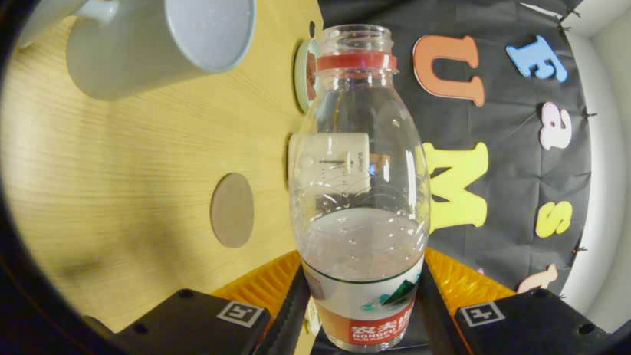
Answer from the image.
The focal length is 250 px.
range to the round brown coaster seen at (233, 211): 34.0cm
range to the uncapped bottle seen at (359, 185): 9.2cm
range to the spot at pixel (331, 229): 9.9cm
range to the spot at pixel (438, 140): 76.7cm
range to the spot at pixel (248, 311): 8.1cm
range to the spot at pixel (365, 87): 9.0cm
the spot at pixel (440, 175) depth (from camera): 77.6cm
